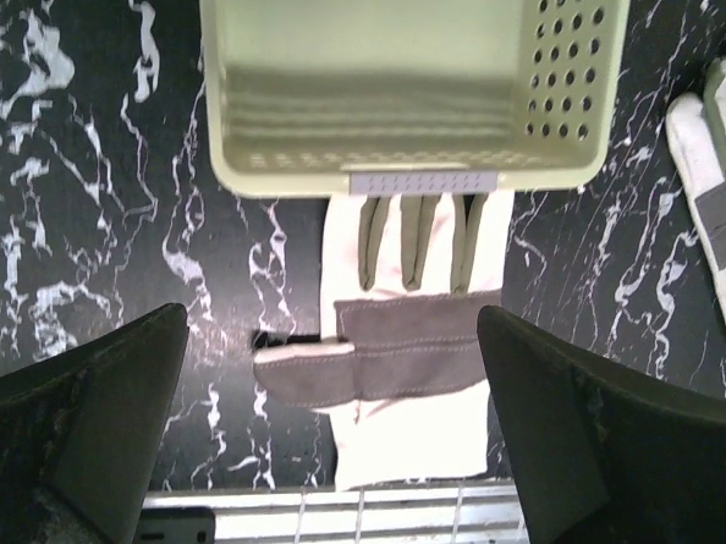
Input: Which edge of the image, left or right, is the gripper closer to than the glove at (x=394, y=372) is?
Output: left
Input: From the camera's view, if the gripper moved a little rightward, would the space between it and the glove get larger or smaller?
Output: smaller
